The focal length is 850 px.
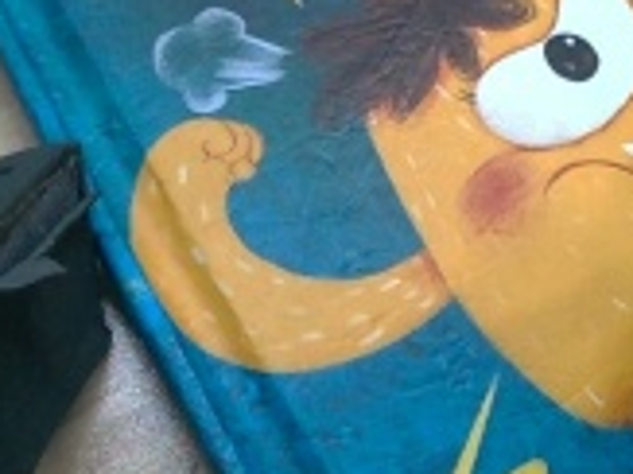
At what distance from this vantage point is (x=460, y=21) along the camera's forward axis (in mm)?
122

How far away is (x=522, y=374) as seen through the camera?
0.333ft

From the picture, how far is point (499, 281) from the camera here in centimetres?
10.6

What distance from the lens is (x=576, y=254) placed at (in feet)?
0.358

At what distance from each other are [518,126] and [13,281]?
0.071 metres

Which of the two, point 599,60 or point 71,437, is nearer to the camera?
point 71,437

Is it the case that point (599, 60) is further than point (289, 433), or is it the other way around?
point (599, 60)

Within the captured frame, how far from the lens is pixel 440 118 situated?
115 mm

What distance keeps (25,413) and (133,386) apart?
0.99 inches

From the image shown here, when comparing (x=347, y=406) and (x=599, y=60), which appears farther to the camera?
(x=599, y=60)

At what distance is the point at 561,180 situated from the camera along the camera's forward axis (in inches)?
4.46

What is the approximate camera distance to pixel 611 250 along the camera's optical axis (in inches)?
4.33

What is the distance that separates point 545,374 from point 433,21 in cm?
5.3

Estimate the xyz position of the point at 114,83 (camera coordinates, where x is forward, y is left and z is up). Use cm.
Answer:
(11.0, 2.6, 2.0)

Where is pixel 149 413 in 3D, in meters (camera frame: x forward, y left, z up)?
(0.100, 0.019, -0.020)

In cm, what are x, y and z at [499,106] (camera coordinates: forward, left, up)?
(11.7, -2.6, 1.8)

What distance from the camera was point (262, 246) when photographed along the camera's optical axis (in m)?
0.104

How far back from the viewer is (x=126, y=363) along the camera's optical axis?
0.335 feet

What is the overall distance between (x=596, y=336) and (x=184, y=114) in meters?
0.060

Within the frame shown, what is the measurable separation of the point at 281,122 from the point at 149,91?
1.8cm

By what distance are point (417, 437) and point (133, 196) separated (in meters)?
0.045
